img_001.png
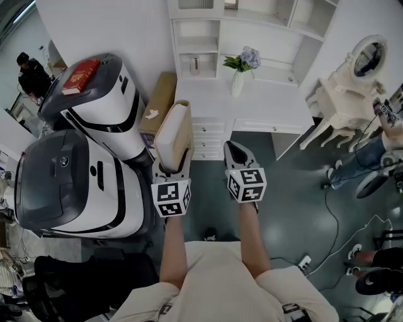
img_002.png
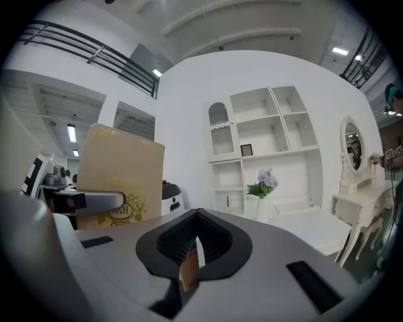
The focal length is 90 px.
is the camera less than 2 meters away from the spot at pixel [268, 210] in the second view Yes
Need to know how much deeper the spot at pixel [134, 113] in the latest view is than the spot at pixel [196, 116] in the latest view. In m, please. 0.21 meters
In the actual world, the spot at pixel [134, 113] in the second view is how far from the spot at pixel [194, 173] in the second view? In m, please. 1.62 meters
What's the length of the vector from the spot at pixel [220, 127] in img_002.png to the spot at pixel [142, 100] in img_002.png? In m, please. 1.65 meters
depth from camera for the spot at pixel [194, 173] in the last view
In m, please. 1.22 meters
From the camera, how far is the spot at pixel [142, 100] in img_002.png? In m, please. 1.45 meters
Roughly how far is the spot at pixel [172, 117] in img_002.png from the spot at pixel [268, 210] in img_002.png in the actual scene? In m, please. 1.86 meters
